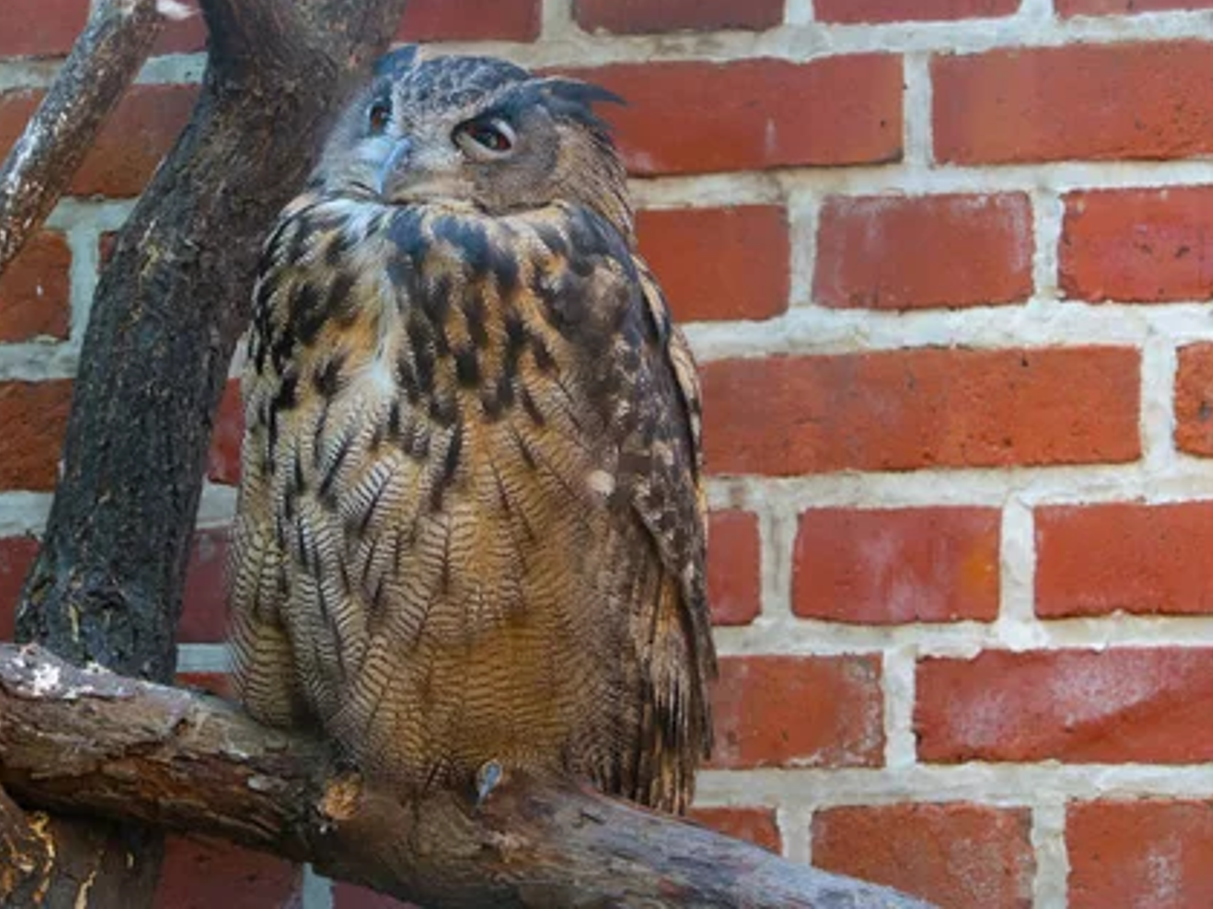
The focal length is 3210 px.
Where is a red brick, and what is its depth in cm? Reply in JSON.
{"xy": [922, 411], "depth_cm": 191.6}
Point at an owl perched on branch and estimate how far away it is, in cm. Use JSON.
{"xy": [475, 454], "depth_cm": 165.2}
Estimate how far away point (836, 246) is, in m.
1.93
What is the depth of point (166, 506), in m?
1.75
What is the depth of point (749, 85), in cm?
194.2
